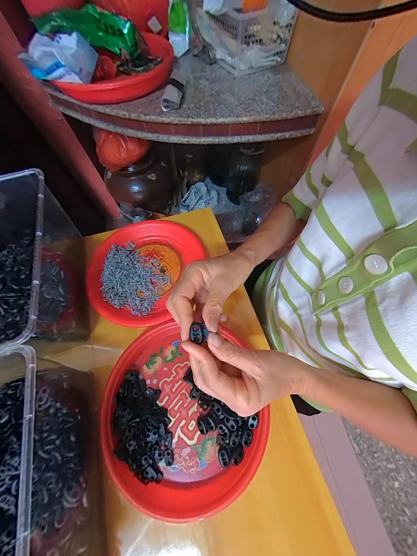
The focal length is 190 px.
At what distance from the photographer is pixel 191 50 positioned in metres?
0.64

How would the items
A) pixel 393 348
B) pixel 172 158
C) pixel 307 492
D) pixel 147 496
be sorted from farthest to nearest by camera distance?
pixel 172 158, pixel 307 492, pixel 147 496, pixel 393 348

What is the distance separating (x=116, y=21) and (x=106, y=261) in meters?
0.58

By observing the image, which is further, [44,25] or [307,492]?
[44,25]

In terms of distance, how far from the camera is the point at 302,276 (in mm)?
270

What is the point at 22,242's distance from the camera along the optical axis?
0.39 m

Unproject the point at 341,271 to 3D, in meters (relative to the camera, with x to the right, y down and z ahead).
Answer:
(0.146, -0.007, 0.207)

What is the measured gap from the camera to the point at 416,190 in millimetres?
140

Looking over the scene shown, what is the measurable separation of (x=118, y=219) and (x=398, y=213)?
121.9cm

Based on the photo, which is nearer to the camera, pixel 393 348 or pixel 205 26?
pixel 393 348

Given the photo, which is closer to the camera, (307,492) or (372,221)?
(372,221)

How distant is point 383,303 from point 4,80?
3.341 feet

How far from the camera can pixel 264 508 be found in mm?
301

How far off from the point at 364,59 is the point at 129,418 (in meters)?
0.80

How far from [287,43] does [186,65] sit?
30.9cm

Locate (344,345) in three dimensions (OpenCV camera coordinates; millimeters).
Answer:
(146, 72, 201)

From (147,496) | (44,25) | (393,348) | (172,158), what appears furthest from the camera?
(172,158)

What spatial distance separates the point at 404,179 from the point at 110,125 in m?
0.69

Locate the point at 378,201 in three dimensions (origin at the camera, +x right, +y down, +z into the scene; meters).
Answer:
(0.148, -0.067, 0.164)

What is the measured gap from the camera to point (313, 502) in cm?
29.7

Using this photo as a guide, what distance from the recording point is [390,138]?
16.8cm

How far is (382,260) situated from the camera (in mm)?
158

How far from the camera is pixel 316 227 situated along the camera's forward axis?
22.0 centimetres
